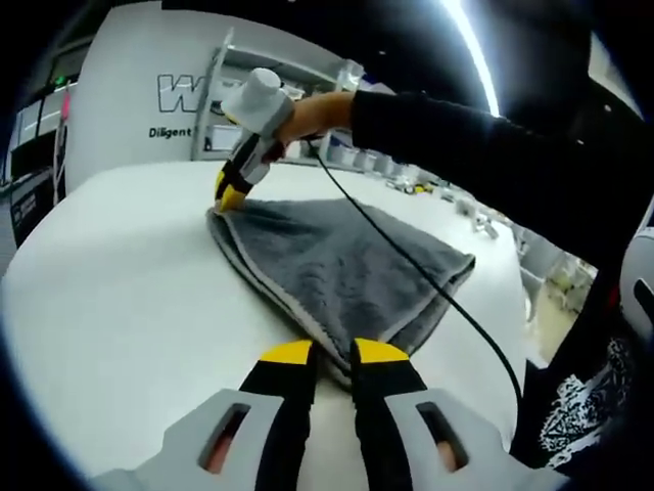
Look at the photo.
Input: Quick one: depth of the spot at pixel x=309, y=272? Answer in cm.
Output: 19.2
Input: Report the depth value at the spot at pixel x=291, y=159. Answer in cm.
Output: 247.0
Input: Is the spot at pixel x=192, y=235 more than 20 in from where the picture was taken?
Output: No.
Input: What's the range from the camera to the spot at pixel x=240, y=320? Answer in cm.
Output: 14.3
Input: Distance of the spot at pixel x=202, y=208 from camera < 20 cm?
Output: No.
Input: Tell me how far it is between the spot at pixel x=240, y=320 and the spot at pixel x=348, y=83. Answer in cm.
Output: 313.7
